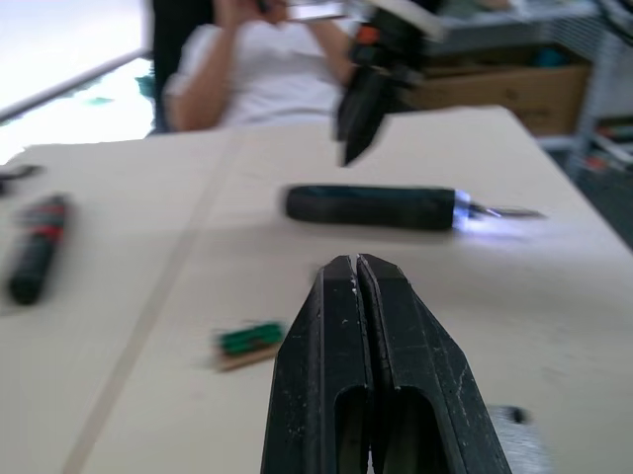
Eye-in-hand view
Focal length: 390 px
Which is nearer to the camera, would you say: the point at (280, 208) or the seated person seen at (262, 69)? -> point at (280, 208)
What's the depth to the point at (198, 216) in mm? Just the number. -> 420
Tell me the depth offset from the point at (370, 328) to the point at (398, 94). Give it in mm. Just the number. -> 233
